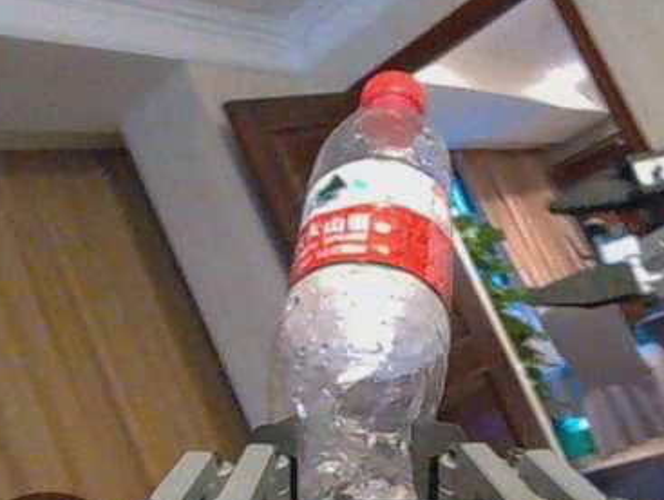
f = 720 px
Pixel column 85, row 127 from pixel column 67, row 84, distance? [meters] 0.36 m
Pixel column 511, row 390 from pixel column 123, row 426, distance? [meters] 1.46 m
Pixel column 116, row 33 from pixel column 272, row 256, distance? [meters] 0.87 m
